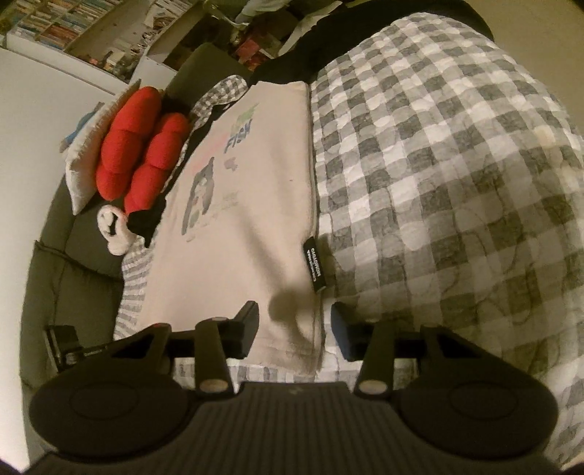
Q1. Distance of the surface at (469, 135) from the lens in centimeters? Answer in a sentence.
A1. It's about 13.3 cm away.

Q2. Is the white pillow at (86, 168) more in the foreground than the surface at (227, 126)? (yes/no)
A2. No

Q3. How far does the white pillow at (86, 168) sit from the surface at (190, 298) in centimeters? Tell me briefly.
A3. Approximately 59.3 cm.

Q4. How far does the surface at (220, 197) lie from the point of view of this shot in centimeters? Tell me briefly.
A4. About 33.3 cm from the camera.

